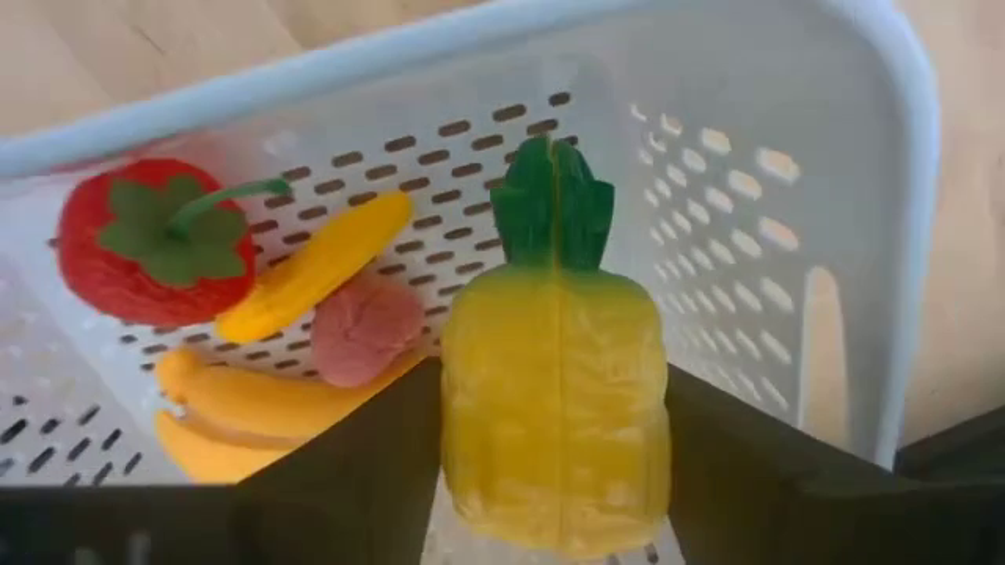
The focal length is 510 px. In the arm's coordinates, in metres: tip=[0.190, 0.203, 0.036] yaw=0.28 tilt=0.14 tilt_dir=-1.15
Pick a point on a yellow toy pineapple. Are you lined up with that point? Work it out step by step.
Yellow toy pineapple: at (548, 391)
Where the gripper would land: (547, 371)
Error right in the image: about -0.002 m
Error up in the image: about 0.013 m (measured in the arm's xy plane; from this camera angle, the point appears below the landing spot)
Image right, in the arm's axes = (cos(yaw), sin(yaw)) = (cos(0.28), sin(0.28)) = (0.961, 0.276)
Image up, in the arm's axes = (-sin(yaw), cos(yaw)) = (-0.276, 0.961)
Move = error right * image right + error up * image up = -0.002 * (0.961, 0.276) + 0.013 * (-0.276, 0.961) = (-0.006, 0.012) m
Target = tip + move = (0.190, 0.203) + (-0.006, 0.012) = (0.184, 0.215) m
Length of the move = sqrt((-0.006)^2 + 0.012^2) = 0.013 m
Lined up (within 0.02 m)? 0.013 < 0.02, so yes
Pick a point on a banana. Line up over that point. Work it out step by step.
Banana: at (236, 416)
Where the gripper would land: (547, 371)
Error right in the image: about -0.084 m
Error up in the image: about -0.033 m
Image right, in the arm's axes = (cos(yaw), sin(yaw)) = (cos(0.28), sin(0.28)) = (0.961, 0.276)
Image up, in the arm's axes = (-sin(yaw), cos(yaw)) = (-0.276, 0.961)
Move = error right * image right + error up * image up = -0.084 * (0.961, 0.276) + (-0.033) * (-0.276, 0.961) = (-0.072, -0.055) m
Target = tip + move = (0.190, 0.203) + (-0.072, -0.055) = (0.118, 0.148) m
Length of the move = sqrt((-0.072)^2 + (-0.055)^2) = 0.091 m
Lined up already (within 0.02 m)? 0.091 >= 0.02, so no
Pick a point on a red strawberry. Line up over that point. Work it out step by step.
Red strawberry: at (149, 244)
Where the gripper would land: (547, 371)
Error right in the image: about -0.086 m
Error up in the image: about 0.024 m
Image right, in the arm's axes = (cos(yaw), sin(yaw)) = (cos(0.28), sin(0.28)) = (0.961, 0.276)
Image up, in the arm's axes = (-sin(yaw), cos(yaw)) = (-0.276, 0.961)
Move = error right * image right + error up * image up = -0.086 * (0.961, 0.276) + 0.024 * (-0.276, 0.961) = (-0.089, -0.001) m
Target = tip + move = (0.190, 0.203) + (-0.089, -0.001) = (0.101, 0.202) m
Length of the move = sqrt((-0.089)^2 + (-0.001)^2) = 0.089 m
Lined up already (within 0.02 m)? 0.089 >= 0.02, so no
